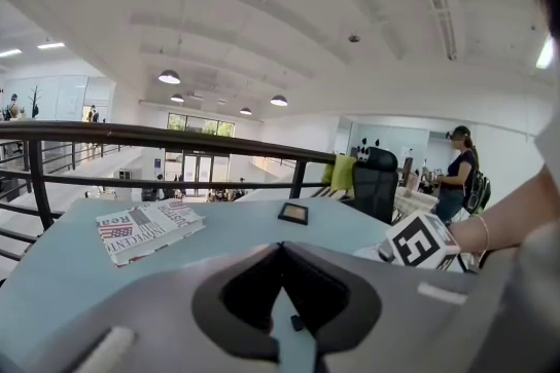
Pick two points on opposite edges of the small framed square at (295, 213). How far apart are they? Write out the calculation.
Actual size ≈ 10.6 cm
Edges: (281, 210), (307, 216)
Apparent size = √((307 - 281)² + (216 - 210)²) = 27 px
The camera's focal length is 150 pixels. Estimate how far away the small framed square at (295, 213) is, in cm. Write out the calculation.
Depth = focal length × actual size / apparent size = 150 × 10.6 / 27 = 58.9 cm
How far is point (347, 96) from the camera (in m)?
3.76
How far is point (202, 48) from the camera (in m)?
3.29
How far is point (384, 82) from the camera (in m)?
2.98
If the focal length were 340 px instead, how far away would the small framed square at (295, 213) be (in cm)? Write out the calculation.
Depth = focal length × actual size / apparent size = 340 × 10.6 / 27 = 133.5 cm
